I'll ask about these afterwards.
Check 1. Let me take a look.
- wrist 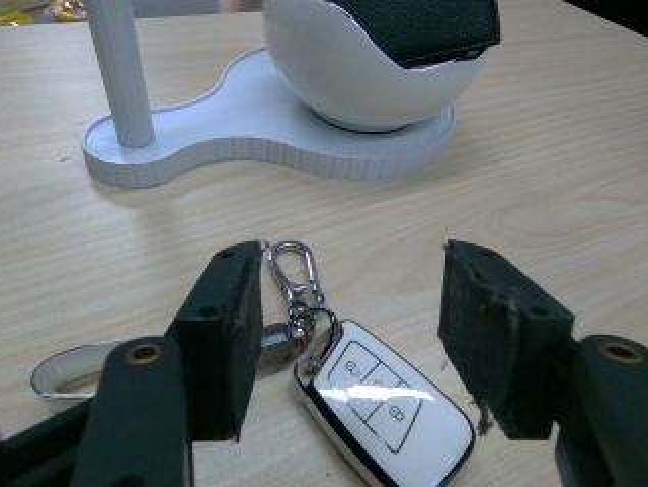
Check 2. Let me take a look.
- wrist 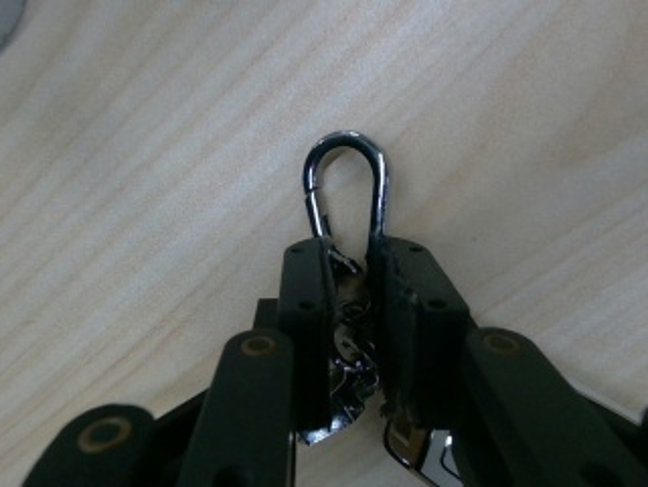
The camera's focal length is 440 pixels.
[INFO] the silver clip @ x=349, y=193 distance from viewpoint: 0.11 m
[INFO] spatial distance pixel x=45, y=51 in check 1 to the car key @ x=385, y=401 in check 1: 0.35 m
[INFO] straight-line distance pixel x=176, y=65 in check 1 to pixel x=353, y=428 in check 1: 0.30 m
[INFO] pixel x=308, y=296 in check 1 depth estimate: 0.20 m
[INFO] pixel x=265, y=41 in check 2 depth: 0.10 m
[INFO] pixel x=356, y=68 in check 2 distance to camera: 0.10 m
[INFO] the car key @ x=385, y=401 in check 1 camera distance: 0.15 m
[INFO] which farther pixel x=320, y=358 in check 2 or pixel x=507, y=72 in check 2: pixel x=507, y=72 in check 2
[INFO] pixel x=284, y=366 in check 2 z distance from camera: 0.06 m
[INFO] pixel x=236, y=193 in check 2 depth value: 0.11 m
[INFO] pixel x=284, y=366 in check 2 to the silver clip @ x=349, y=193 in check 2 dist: 0.05 m
